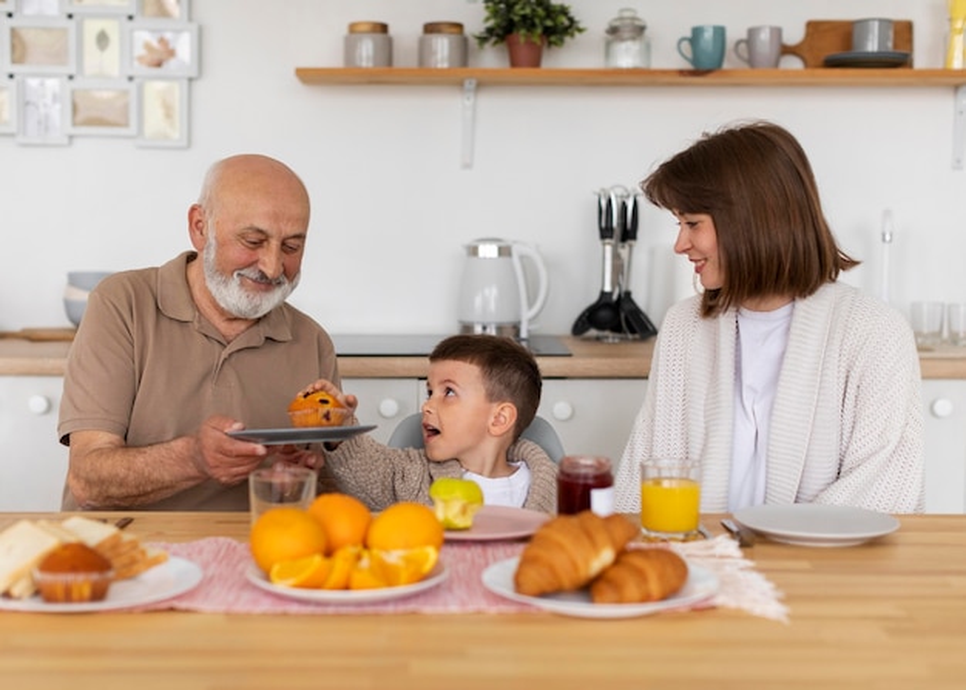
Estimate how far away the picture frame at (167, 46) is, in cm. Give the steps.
Edge pixels: (128, 49), (198, 49)
Real span: about 18.9 cm
Span in pixels = 198 - 128 = 70 px
Focal length: about 1340 px
Depth = focal length * real span / span in pixels = 1340 * 18.9 / 70 = 361.8 cm
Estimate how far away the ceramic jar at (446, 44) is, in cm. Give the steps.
Edge pixels: (418, 44), (468, 44)
Real span: about 13.0 cm
Span in pixels = 468 - 418 = 50 px
Depth = focal length * real span / span in pixels = 1340 * 13.0 / 50 = 348.4 cm
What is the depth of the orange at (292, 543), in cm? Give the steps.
Edge pixels: (250, 552), (322, 524)
Real span: about 8.1 cm
Span in pixels = sqrt((322 - 250)^2 + (552 - 524)^2) = 77 px
Depth = focal length * real span / span in pixels = 1340 * 8.1 / 77 = 141.0 cm
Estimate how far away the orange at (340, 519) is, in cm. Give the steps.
Edge pixels: (330, 493), (355, 545)
Real span: about 6.3 cm
Span in pixels = sqrt((355 - 330)^2 + (545 - 493)^2) = 58 px
Depth = focal length * real span / span in pixels = 1340 * 6.3 / 58 = 145.6 cm
